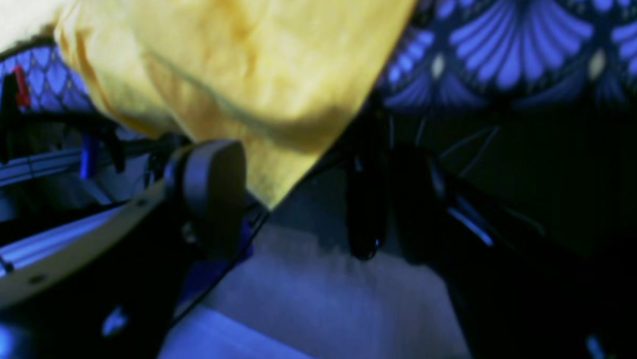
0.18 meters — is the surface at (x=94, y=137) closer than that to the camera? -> No.
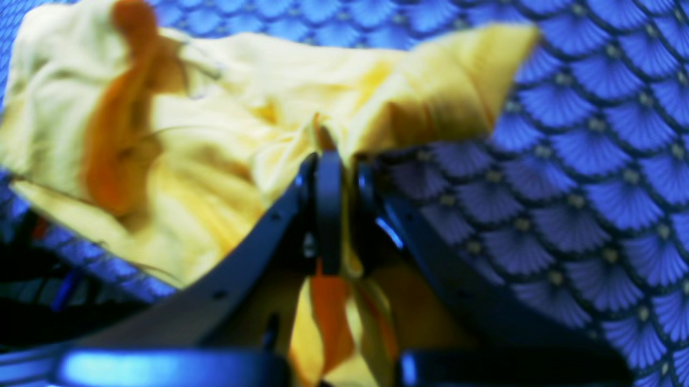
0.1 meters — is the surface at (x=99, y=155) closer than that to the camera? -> No.
